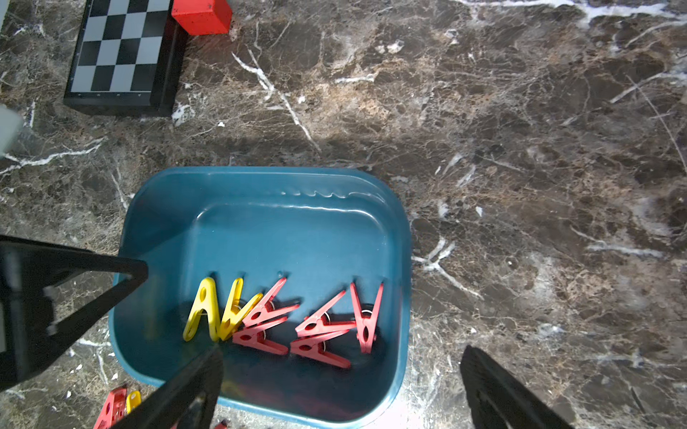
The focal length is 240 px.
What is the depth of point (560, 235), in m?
0.20
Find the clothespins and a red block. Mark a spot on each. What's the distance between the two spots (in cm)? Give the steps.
Clothespins: pixel (248, 335), depth ≈ 23.7 cm
Red block: pixel (203, 15), depth ≈ 27.9 cm
Offset across the image ≈ 33.4 cm
Depth offset = 27.9 - 23.7 = 4.2 cm
Straight-line distance = √(offset across the image² + depth offset²) = √(33.4² + 4.2²) = 33.7 cm
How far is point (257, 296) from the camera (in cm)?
23.9
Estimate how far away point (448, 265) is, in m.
0.22
